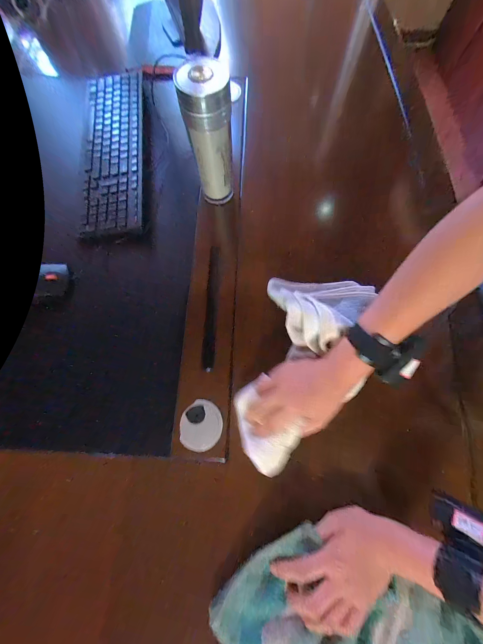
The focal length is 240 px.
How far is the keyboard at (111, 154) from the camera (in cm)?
48.4
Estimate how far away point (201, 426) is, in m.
0.354
